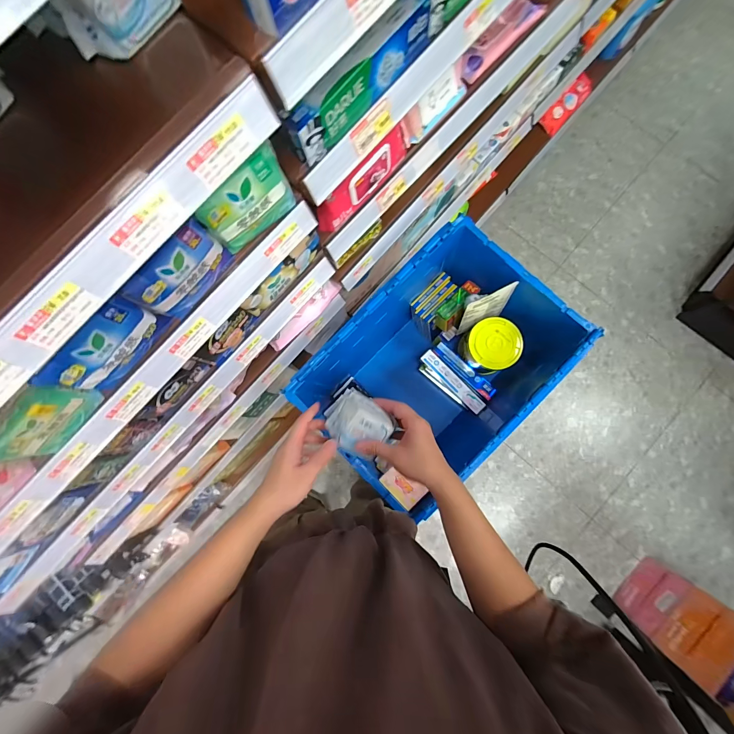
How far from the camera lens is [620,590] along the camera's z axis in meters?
1.469

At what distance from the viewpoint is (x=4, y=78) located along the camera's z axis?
29.6 cm

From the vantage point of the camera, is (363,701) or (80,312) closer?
(363,701)

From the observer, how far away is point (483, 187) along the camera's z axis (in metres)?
1.499

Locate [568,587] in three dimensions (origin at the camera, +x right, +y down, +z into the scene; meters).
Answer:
(0.896, 0.981, 1.470)

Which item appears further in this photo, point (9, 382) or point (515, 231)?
point (515, 231)

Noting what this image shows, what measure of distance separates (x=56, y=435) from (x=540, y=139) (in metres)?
1.965

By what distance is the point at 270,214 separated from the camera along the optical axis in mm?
432

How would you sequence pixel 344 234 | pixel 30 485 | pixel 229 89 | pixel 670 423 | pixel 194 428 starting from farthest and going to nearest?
pixel 670 423 → pixel 194 428 → pixel 344 234 → pixel 30 485 → pixel 229 89

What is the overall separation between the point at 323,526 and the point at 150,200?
537 millimetres

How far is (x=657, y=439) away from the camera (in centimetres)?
155.4

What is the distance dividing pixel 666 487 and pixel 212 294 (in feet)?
6.670

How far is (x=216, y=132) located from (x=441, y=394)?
3.004 feet

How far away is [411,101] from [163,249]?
1.309ft

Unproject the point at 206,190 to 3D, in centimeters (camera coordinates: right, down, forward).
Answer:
(-14.8, -16.3, 30.4)

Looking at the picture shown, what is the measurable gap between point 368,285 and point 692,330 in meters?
1.671

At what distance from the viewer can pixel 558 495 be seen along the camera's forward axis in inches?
61.37

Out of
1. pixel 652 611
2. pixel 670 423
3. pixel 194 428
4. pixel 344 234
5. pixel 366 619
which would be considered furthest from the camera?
pixel 670 423

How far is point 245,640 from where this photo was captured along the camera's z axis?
330mm

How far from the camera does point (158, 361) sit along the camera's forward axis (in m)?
0.450

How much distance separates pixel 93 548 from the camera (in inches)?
31.72

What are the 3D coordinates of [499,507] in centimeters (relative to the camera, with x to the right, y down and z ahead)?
(62.5, 65.9, 155.2)

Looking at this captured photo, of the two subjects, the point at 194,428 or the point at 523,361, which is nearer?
the point at 194,428
